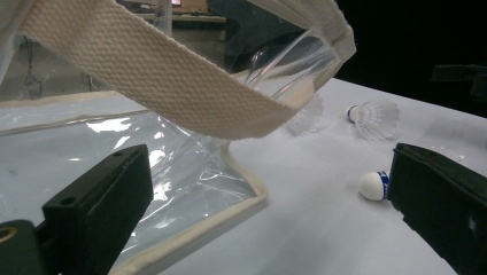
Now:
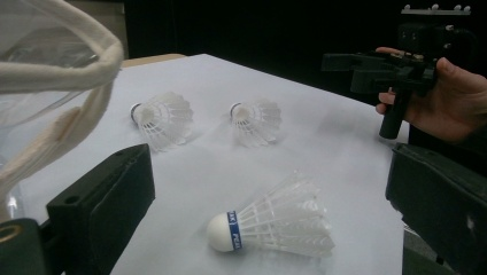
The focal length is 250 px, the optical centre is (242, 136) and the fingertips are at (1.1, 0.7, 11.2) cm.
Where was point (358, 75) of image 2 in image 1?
[481, 78]
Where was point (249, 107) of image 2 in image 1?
[366, 108]
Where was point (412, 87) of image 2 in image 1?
out of view
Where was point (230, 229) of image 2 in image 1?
[381, 180]
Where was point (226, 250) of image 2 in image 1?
[376, 199]
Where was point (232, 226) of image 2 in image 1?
[383, 177]
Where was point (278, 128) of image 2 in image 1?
[395, 127]
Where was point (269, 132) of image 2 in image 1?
[385, 130]
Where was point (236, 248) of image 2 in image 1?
[384, 197]
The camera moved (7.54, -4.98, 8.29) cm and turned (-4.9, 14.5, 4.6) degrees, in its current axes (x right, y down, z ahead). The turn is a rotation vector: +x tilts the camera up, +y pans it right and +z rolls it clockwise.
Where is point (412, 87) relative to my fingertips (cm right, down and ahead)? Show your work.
Match in image 1: out of view, so can't triangulate
Depth ≈ 28.0 cm
Right of the camera ≈ 19.3 cm
Down from the camera ≈ -5.6 cm
Offset = (right, down, depth) − fingertips = (19.3, -5.6, 28.0) − (1.1, 0.7, 11.2) = (18.2, -6.3, 16.8) cm
Would closing now pinch that exact spot? no
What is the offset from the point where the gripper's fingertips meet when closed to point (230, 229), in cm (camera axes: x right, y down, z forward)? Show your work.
Match in image 1: (381, 180)
Lens distortion: small
With the camera's turn undone = (381, 180) rotated by (4.9, -14.5, -4.6) degrees = (308, 147)
Disparity in y = 147 − 229 = -82 px
Pixels from centre = 147 − 136 = 11 px
Depth = (focal length × move down − pixels from centre × move ahead) / disparity = (250 × (-4.98) − 11 × 8.29) / (-82) = (-1245 − 91.19) / (-82) = -1336.19 / (-82) = 16.3 cm
Right of the camera = (x − centre x) × depth / focal length = (230 − 242) × 16.3 / 250 = -0.8 cm
Down from the camera = (y − centre y) × depth / focal length = (229 − 136) × 16.3 / 250 = 6.1 cm
Offset = (right, down, depth) − fingertips = (-0.8, 6.1, 16.3) − (1.1, 0.7, 11.2) = (-1.9, 5.4, 5.1) cm
Would closing now pinch that exact spot? no
